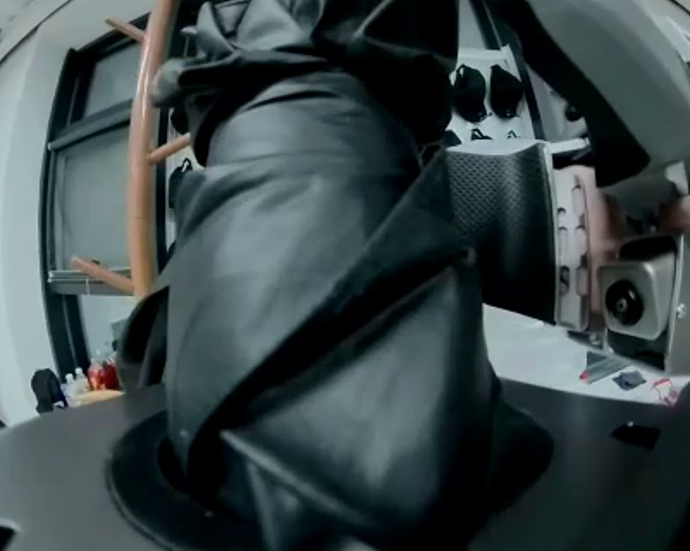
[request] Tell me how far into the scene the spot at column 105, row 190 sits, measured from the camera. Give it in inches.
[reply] The distance from the camera to the spot at column 105, row 190 is 37.9 inches.
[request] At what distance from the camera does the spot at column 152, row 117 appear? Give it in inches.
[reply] From where the picture was taken, the spot at column 152, row 117 is about 10.7 inches away.
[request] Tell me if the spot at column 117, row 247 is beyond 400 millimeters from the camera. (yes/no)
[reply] yes
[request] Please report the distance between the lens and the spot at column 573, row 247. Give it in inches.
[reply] The camera is separated from the spot at column 573, row 247 by 3.9 inches.
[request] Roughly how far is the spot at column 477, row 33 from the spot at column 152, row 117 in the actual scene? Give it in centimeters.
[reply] distance from the spot at column 477, row 33 to the spot at column 152, row 117 is roughly 159.3 centimeters
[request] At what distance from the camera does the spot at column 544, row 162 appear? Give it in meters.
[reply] From the lens, the spot at column 544, row 162 is about 0.101 meters away.
